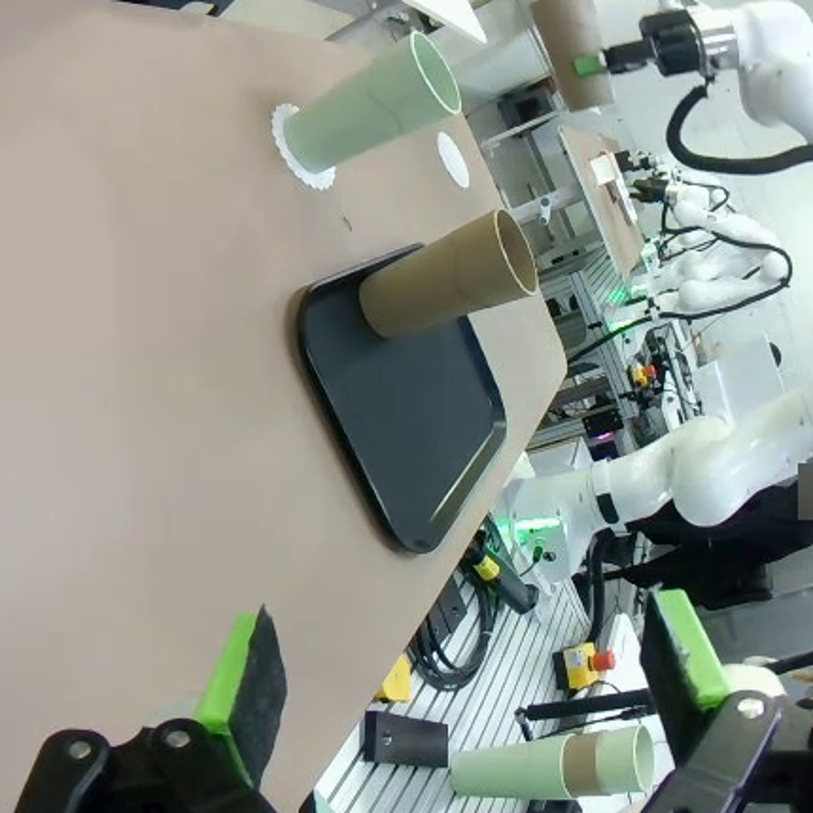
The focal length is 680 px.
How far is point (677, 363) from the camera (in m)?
3.011
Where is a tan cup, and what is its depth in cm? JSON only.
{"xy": [477, 267], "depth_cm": 59.3}
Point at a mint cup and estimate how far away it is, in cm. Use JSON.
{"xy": [407, 91], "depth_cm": 57.7}
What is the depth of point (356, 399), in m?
0.607
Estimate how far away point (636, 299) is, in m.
2.896
